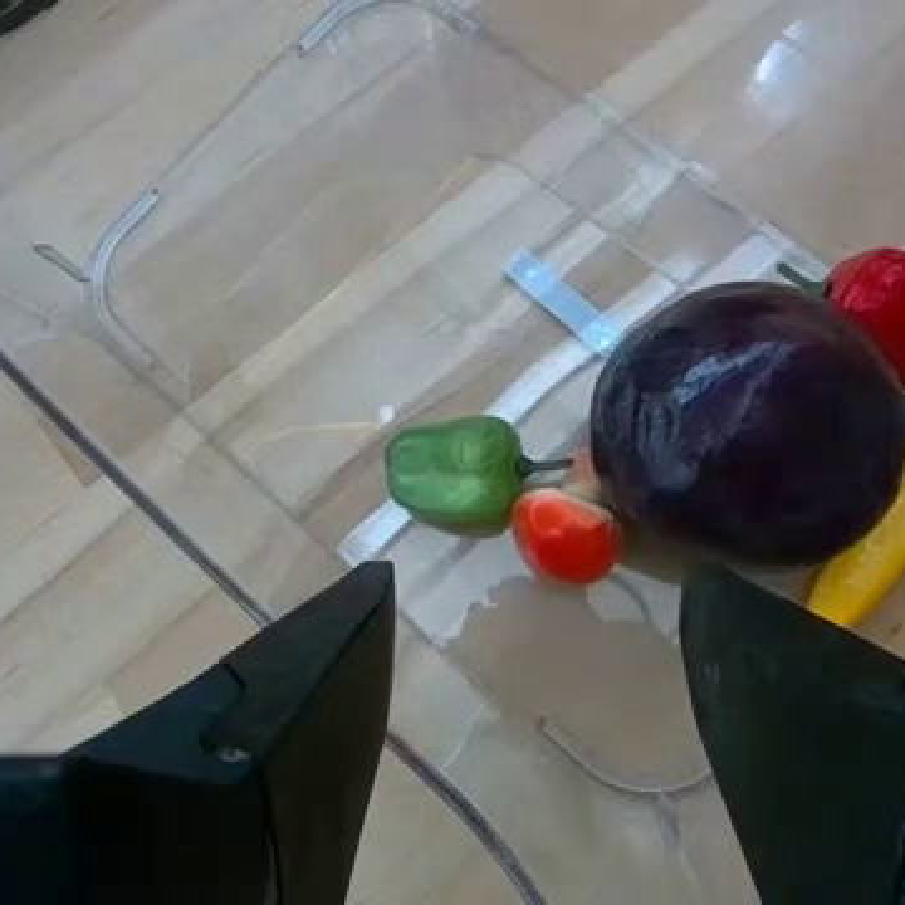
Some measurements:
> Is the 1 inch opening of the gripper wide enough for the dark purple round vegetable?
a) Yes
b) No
b
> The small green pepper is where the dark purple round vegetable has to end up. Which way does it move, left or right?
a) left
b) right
a
